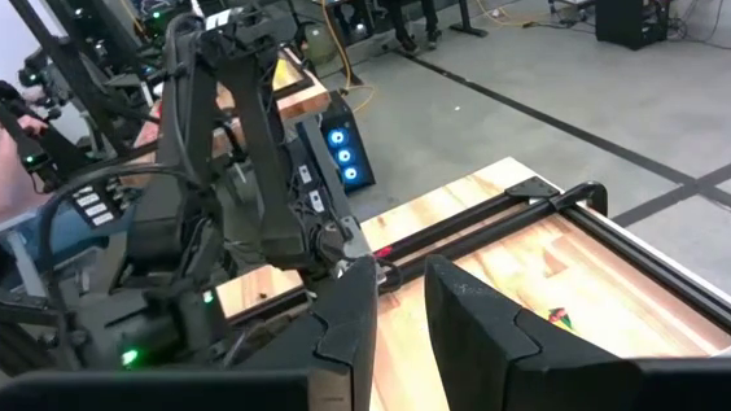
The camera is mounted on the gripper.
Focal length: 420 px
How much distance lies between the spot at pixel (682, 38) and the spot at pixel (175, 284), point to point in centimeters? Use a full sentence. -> The straight-line distance between the spot at pixel (682, 38) and the spot at pixel (175, 284) is 365.1 centimeters.
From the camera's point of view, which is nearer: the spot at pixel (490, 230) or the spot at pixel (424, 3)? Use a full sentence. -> When the spot at pixel (490, 230) and the spot at pixel (424, 3) are compared by distance to the camera, the closer is the spot at pixel (490, 230).
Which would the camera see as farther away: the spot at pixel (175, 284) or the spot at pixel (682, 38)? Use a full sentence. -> Between the spot at pixel (682, 38) and the spot at pixel (175, 284), the one that lies farther from the camera is the spot at pixel (682, 38).
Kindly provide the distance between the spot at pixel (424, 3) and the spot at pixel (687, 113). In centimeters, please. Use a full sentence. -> The vector from the spot at pixel (424, 3) to the spot at pixel (687, 113) has a length of 276.1 centimeters.
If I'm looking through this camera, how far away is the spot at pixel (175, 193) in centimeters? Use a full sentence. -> Relative to the camera, the spot at pixel (175, 193) sits at a depth of 35.8 centimeters.
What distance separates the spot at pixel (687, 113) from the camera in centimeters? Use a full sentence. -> From the lens, the spot at pixel (687, 113) is about 215.8 centimeters away.
